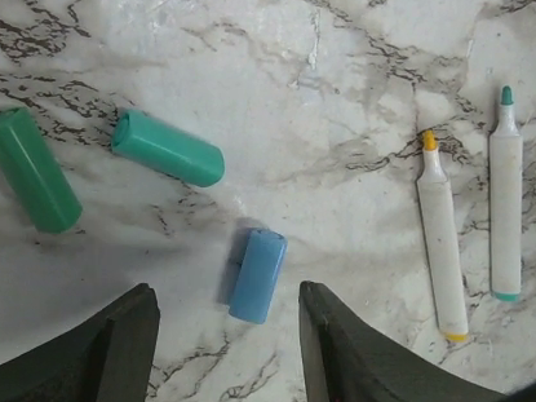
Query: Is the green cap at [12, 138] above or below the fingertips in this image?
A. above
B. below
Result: A
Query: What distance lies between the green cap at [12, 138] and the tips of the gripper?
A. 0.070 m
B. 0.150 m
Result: A
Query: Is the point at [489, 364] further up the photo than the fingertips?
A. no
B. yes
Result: A
